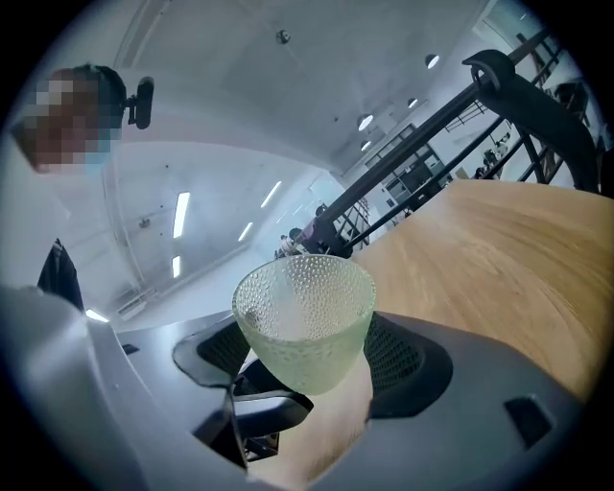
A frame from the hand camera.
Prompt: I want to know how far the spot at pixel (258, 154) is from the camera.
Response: That's 342.3 centimeters.

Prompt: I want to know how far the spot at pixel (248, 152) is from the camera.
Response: That's 314.4 centimeters.

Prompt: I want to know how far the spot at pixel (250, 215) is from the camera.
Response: That's 549.6 centimeters.

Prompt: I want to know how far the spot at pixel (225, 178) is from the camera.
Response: That's 327.7 centimeters.

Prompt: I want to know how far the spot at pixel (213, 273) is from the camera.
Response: That's 537.4 centimeters.

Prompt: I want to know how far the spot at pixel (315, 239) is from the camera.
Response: That's 87.6 centimeters.

